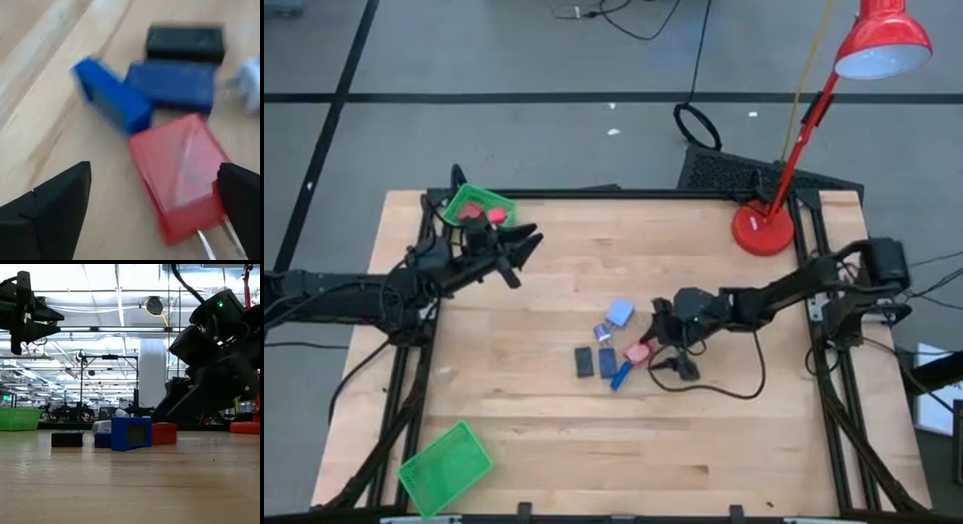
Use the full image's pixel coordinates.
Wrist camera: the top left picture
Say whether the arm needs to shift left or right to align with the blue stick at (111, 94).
Looks like left.
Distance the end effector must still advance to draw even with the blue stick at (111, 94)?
The blue stick at (111, 94) is 4.0 cm ahead.
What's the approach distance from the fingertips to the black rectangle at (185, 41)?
9.8 cm ahead.
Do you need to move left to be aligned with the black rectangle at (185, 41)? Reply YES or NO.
NO.
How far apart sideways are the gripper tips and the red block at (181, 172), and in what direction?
That's 1.4 cm to the right.
